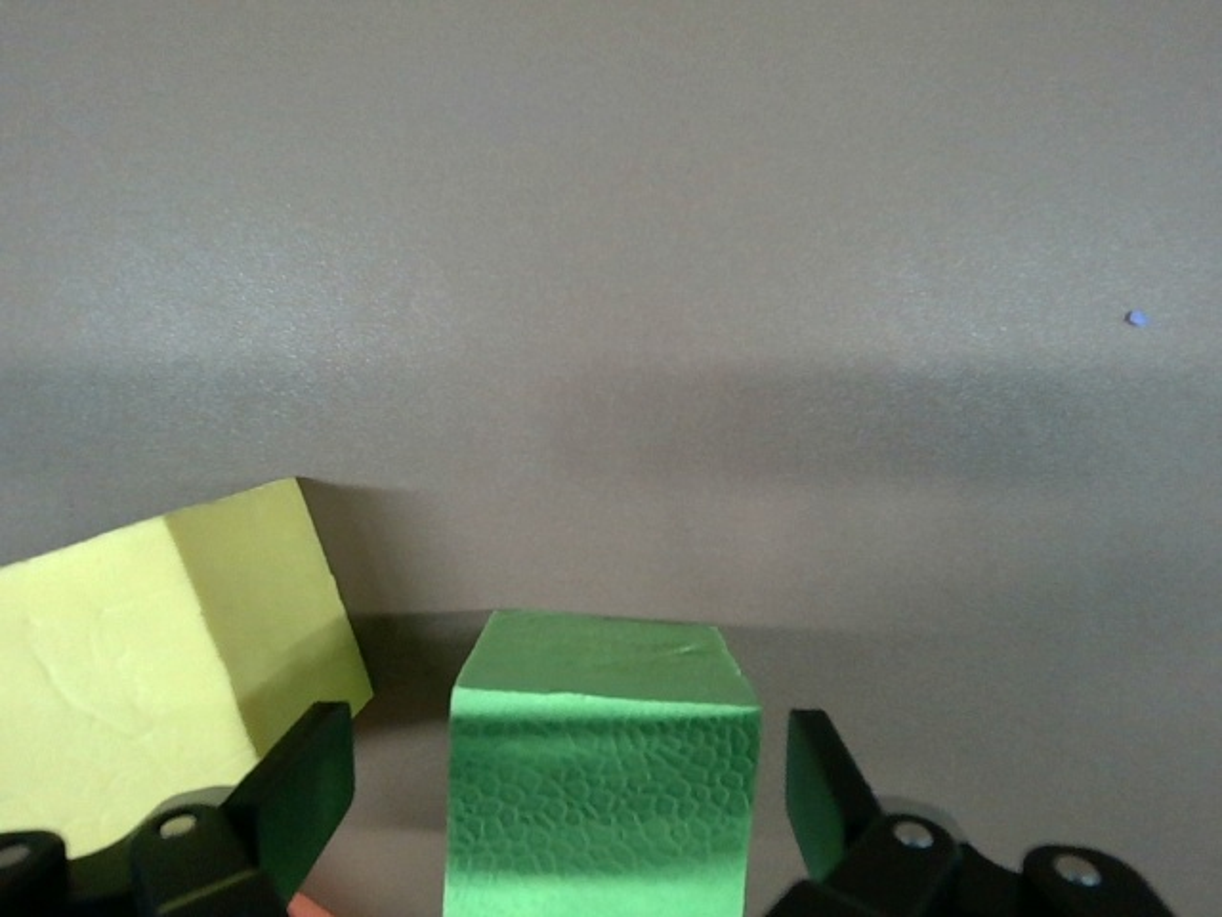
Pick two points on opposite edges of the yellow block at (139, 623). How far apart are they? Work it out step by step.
True size ≈ 5.3 cm
Opposite edges: (110, 534), (195, 788)
Apparent size = √((195 - 110)² + (788 - 534)²) = 268 px
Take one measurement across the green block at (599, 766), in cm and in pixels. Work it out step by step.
True size ≈ 5.9 cm
Opposite edges: (451, 762), (755, 772)
Apparent size = √((755 - 451)² + (772 - 762)²) = 304 px
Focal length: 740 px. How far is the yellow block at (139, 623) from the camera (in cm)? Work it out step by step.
Depth = focal length × true size / apparent size = 740 × 5.3 / 268 = 14.6 cm
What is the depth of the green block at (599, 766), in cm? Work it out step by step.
Depth = focal length × true size / apparent size = 740 × 5.9 / 304 = 14.4 cm
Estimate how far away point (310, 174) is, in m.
0.19
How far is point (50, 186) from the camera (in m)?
0.19
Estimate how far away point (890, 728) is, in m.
0.20
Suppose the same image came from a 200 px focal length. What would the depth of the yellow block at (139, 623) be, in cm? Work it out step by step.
Depth = focal length × true size / apparent size = 200 × 5.3 / 268 = 4.0 cm
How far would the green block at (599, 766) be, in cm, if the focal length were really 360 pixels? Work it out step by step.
Depth = focal length × true size / apparent size = 360 × 5.9 / 304 = 7.0 cm
